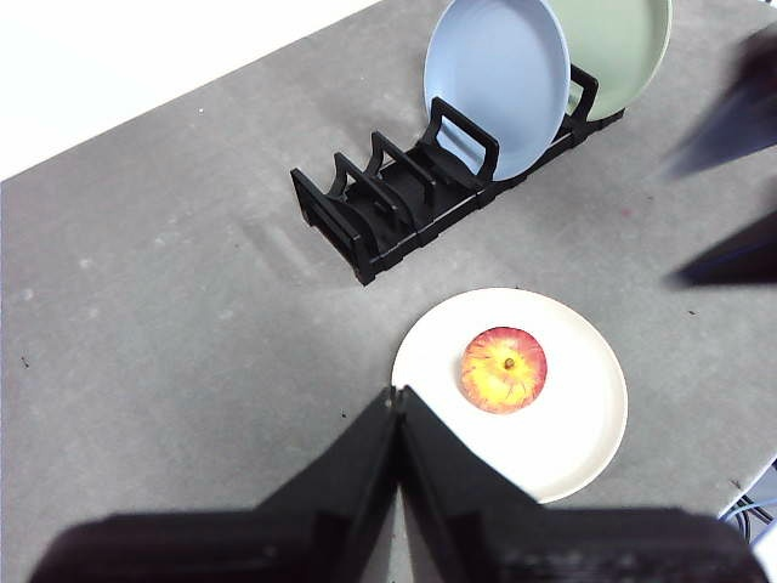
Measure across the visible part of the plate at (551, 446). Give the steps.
Real size ≈ 20.3 cm
Edge pixels: (436, 306), (612, 456)
Size in pixels = √((612 − 436)² + (456 − 306)²) = 231 px
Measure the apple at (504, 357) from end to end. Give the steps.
Real size ≈ 7.5 cm
Edge pixels: (500, 413), (507, 327)
Size in pixels = √((507 − 500)² + (413 − 327)²) = 86 px
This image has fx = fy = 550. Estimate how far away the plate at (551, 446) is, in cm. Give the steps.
Depth = focal length × real size / size in pixels = 550 × 20.3 / 231 = 48.3 cm
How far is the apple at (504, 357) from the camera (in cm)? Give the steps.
Depth = focal length × real size / size in pixels = 550 × 7.5 / 86 = 48.0 cm
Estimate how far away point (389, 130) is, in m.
0.71
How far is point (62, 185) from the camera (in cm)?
69.2
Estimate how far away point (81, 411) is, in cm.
52.1
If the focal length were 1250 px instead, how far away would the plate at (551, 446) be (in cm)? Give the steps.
Depth = focal length × real size / size in pixels = 1250 × 20.3 / 231 = 109.8 cm
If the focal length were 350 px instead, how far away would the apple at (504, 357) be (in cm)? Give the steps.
Depth = focal length × real size / size in pixels = 350 × 7.5 / 86 = 30.5 cm
